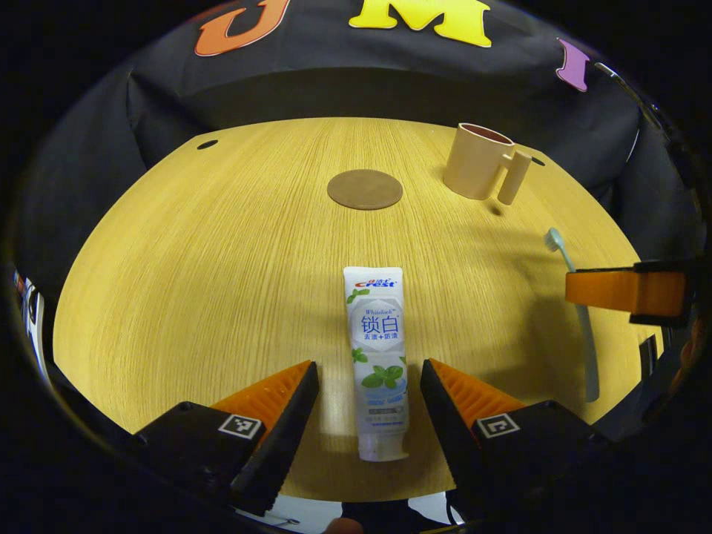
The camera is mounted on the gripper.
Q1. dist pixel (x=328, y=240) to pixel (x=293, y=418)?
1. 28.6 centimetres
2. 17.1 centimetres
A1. 2. 17.1 centimetres

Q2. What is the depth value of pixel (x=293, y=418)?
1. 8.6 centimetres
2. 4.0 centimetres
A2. 1. 8.6 centimetres

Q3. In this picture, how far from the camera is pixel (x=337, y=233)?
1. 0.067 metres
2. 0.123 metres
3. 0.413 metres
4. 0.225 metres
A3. 4. 0.225 metres

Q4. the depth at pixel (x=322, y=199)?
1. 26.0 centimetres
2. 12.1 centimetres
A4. 1. 26.0 centimetres

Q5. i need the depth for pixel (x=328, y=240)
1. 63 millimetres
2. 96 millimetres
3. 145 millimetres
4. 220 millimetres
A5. 4. 220 millimetres

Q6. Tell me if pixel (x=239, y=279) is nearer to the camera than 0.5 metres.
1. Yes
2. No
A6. 1. Yes

